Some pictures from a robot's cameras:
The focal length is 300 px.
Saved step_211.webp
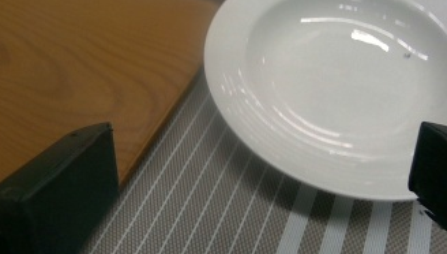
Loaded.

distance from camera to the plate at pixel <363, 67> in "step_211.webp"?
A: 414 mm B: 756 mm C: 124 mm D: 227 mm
D
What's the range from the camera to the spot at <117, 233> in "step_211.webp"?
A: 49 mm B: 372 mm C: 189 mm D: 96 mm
C
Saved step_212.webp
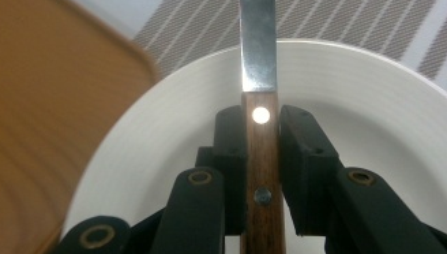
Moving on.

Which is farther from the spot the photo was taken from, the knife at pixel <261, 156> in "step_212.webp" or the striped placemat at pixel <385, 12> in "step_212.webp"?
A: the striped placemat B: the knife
A
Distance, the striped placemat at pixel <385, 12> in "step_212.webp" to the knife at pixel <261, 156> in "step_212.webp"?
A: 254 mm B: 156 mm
B
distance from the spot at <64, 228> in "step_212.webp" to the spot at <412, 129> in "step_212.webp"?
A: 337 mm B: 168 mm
B
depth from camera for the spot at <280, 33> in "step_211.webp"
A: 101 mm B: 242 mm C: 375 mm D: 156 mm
B
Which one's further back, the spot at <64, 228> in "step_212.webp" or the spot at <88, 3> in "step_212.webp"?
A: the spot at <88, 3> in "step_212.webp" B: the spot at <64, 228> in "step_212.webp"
A
